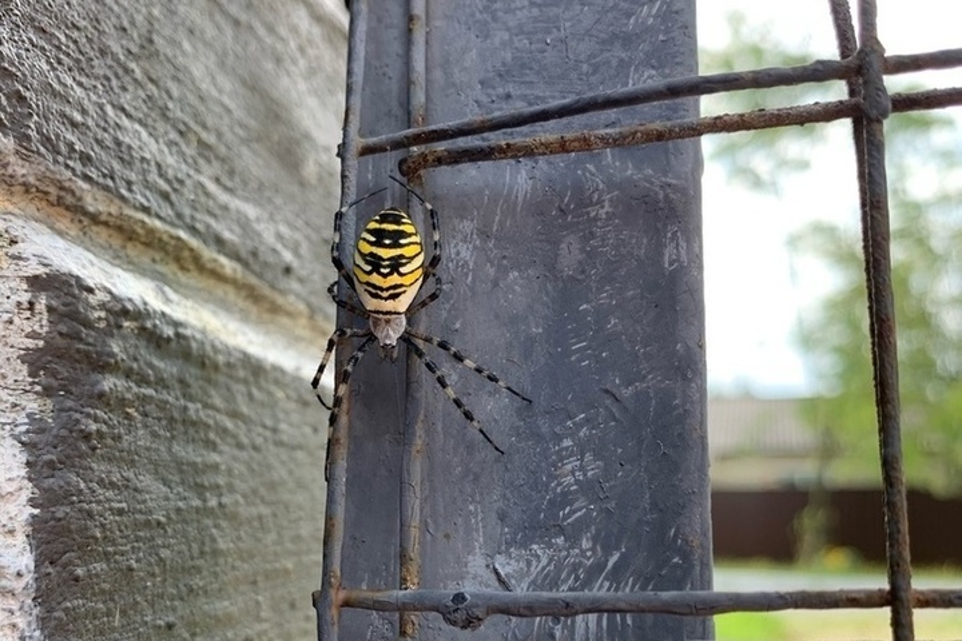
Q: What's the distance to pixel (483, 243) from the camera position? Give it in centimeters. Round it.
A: Approx. 18 centimeters.
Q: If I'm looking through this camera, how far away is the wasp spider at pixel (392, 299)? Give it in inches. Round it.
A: Approx. 7 inches.
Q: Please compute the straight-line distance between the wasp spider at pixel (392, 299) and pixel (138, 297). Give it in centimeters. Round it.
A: Approx. 3 centimeters.
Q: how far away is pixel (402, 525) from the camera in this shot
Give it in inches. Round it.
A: Approx. 7 inches.
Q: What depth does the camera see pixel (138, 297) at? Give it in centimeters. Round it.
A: Approx. 18 centimeters.
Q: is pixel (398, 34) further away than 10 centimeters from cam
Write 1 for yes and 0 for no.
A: 1
